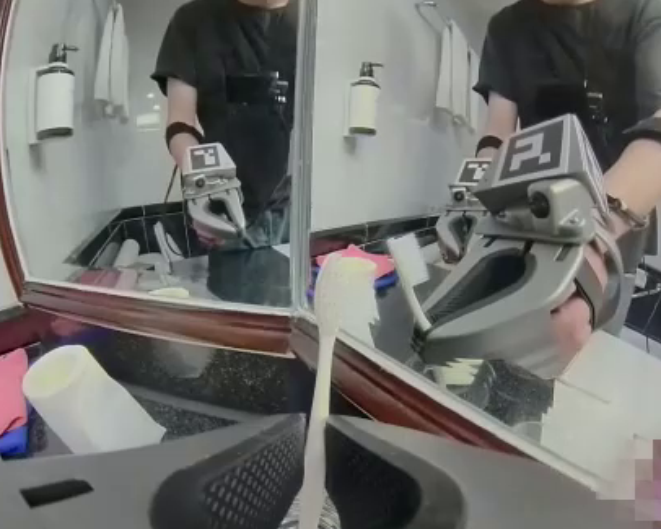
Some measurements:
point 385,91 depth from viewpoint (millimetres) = 602
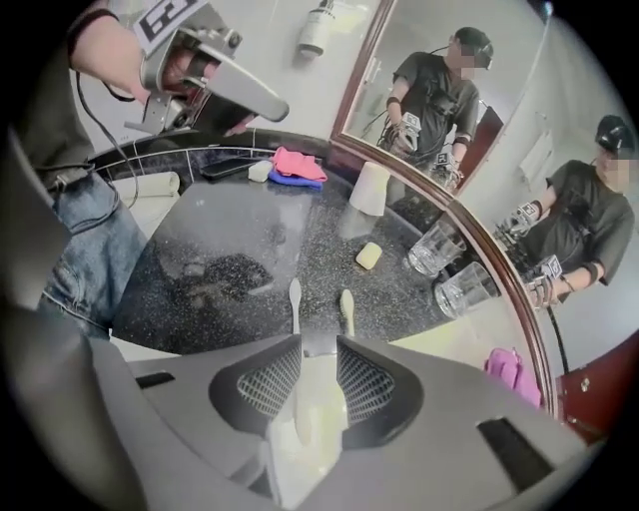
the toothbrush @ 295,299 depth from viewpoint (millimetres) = 183
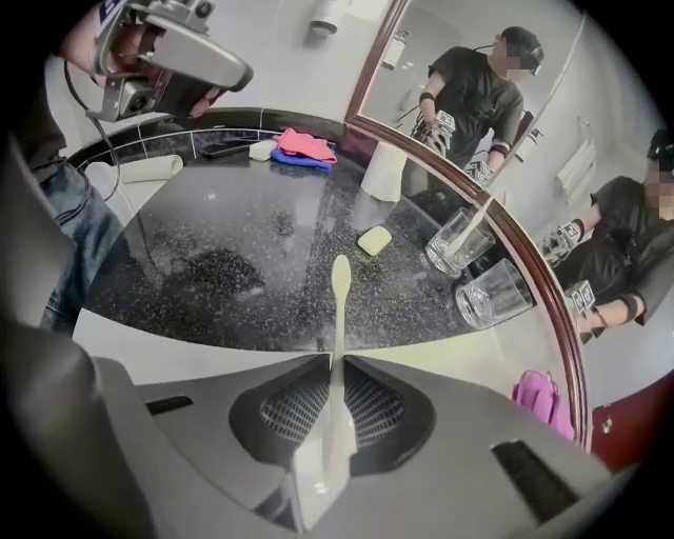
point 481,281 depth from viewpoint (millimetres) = 185
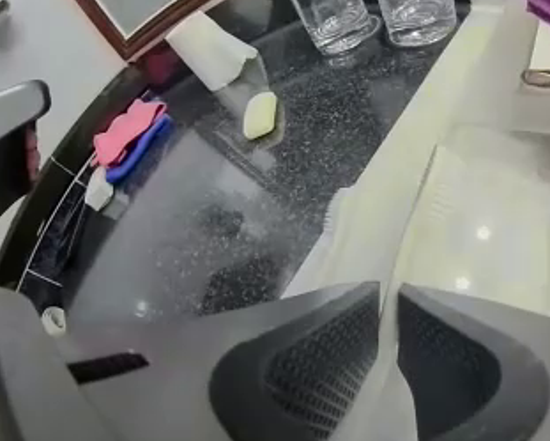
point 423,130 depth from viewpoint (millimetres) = 160
